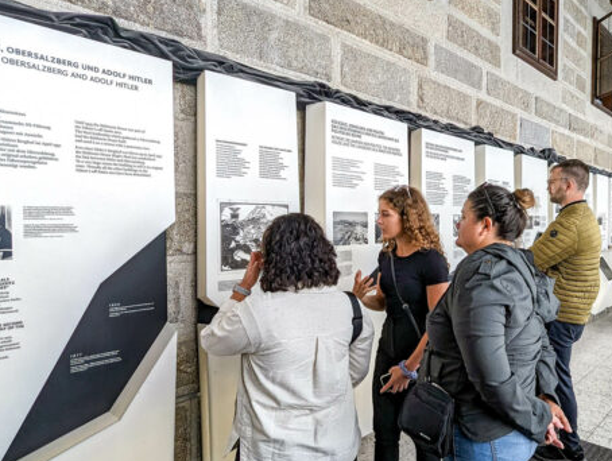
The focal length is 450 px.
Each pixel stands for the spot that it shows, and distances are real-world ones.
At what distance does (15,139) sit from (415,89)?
2.12 meters

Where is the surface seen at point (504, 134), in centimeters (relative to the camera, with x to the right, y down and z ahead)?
(172, -83, 359)

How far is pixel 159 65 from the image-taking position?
5.66 feet

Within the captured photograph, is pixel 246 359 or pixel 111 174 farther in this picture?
pixel 111 174

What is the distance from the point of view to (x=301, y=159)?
225 centimetres

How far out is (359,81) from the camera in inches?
96.7

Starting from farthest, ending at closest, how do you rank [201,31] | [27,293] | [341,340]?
[201,31] > [27,293] > [341,340]

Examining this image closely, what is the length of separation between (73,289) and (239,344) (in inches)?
27.1

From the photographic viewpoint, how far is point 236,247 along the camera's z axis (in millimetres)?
1910

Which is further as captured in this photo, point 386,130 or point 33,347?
point 386,130

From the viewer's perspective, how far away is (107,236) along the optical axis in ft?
5.35

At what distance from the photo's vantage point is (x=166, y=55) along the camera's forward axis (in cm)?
174

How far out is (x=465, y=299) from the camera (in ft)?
3.55

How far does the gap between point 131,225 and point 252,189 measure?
49 cm

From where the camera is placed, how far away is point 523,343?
111cm

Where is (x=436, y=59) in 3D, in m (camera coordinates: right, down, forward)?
(0.89, -1.16, 2.92)

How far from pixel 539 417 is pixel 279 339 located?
27.9 inches

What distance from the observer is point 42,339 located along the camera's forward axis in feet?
4.97

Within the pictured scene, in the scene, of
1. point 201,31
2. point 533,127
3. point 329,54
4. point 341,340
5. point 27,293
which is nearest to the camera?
point 341,340

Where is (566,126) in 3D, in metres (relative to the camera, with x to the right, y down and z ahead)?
(2.90, -1.16, 4.54)

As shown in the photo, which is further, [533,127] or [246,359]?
[533,127]

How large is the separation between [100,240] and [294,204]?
30.7 inches

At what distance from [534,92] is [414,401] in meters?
3.83
